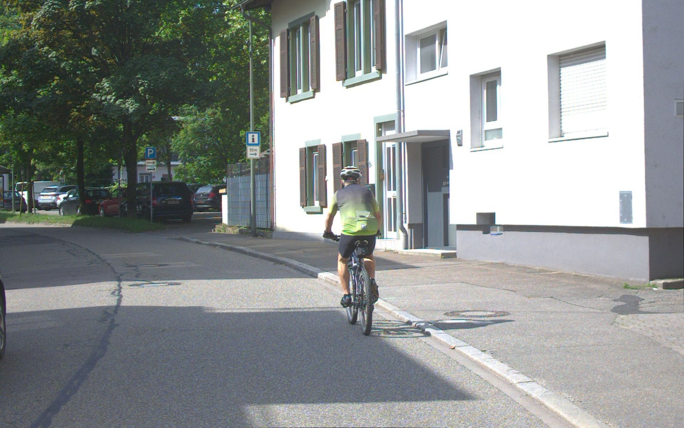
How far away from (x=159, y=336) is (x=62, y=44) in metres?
38.1

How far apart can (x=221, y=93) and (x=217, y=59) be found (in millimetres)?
1703

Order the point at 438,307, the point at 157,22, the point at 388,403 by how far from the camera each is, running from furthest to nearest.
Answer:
the point at 157,22
the point at 438,307
the point at 388,403

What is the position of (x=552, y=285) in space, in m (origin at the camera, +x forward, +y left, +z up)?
(17.49, -3.05, -1.08)

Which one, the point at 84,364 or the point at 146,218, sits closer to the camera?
the point at 84,364

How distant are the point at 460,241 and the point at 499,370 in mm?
14021

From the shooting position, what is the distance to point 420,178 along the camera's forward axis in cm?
2539

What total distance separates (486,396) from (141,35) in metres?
41.0

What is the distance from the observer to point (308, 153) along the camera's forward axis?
32.7m

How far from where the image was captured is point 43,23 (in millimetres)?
46631

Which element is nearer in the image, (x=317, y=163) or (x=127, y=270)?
(x=127, y=270)

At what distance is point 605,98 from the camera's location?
18649mm

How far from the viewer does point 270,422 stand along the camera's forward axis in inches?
319

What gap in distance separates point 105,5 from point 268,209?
1109cm

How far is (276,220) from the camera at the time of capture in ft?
119

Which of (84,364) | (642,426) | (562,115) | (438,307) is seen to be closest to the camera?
(642,426)

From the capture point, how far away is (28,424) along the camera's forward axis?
8030 mm

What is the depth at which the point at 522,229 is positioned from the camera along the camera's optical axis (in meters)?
21.0

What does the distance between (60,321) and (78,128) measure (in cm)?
4349

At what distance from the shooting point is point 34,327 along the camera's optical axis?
1407cm

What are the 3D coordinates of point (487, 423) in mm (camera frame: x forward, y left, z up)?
(7996, -970, -1388)

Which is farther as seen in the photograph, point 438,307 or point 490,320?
point 438,307

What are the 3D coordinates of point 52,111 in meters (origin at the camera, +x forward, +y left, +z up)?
(47.56, 11.18, 3.81)
